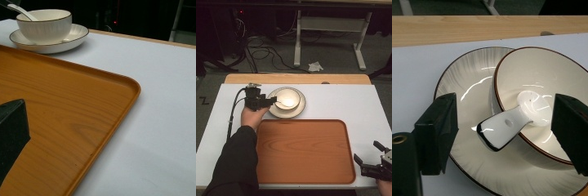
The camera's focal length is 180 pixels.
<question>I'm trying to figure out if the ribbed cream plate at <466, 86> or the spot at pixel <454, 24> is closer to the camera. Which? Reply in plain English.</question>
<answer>Pretty sure it's the ribbed cream plate at <466, 86>.</answer>
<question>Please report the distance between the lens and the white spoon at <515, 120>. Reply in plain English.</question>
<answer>The white spoon at <515, 120> sits about 115 millimetres away.</answer>
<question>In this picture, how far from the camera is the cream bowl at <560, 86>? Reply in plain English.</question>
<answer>Roughly 189 millimetres.</answer>
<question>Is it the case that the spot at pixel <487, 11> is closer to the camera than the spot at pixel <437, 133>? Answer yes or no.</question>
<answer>No</answer>
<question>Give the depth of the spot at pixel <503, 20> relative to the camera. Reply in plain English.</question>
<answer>377 millimetres from the camera.</answer>
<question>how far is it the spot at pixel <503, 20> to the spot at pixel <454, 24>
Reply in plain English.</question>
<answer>Looks like 112 millimetres.</answer>
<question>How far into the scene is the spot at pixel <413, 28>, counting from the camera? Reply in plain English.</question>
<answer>About 285 millimetres from the camera.</answer>
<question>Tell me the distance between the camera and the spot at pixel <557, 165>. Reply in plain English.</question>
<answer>Estimated at 125 millimetres.</answer>
